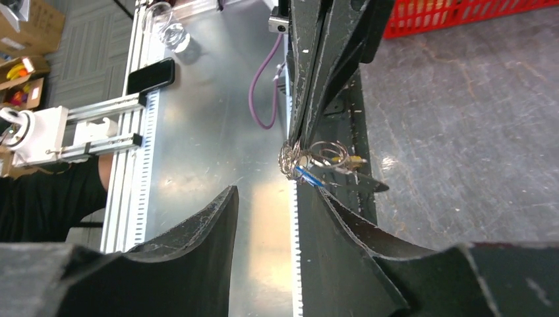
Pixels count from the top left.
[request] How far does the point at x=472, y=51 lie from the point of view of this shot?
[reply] 50.7 cm
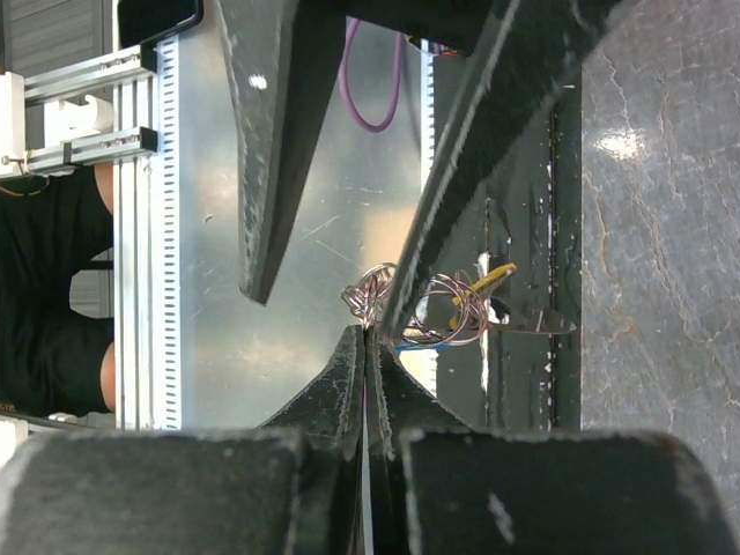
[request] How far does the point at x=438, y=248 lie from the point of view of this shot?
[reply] 10.2 cm
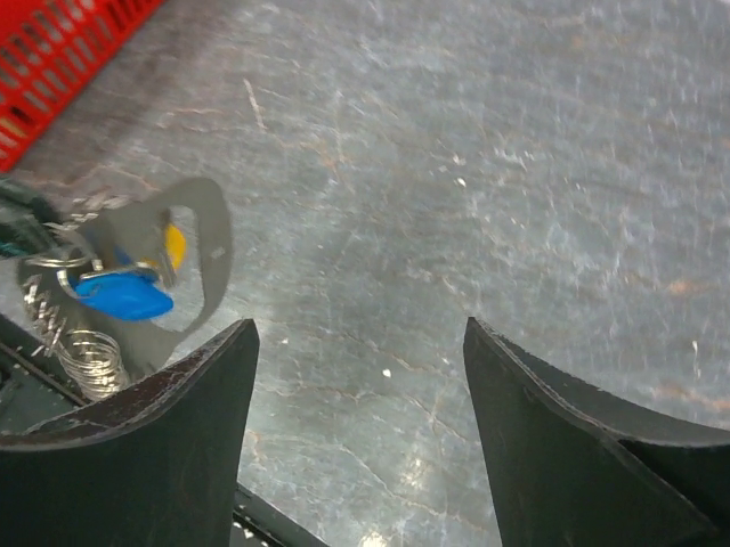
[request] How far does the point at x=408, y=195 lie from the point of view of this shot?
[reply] 49.2 cm
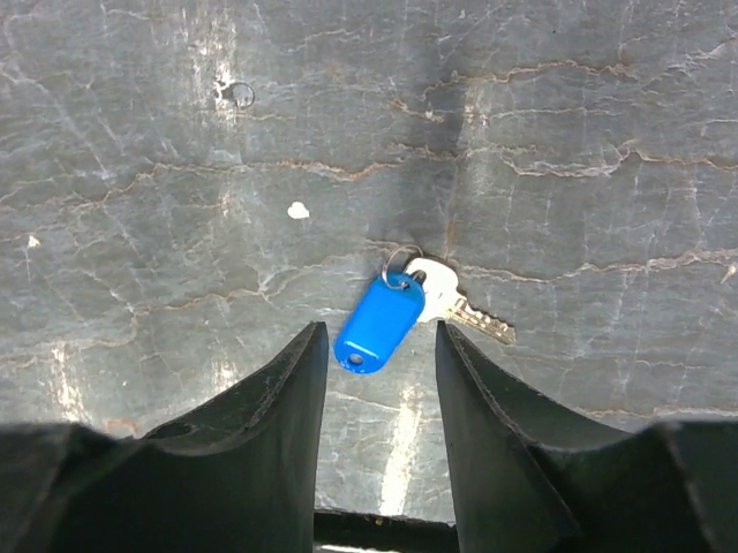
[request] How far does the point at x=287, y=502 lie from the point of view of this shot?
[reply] 8.7 cm
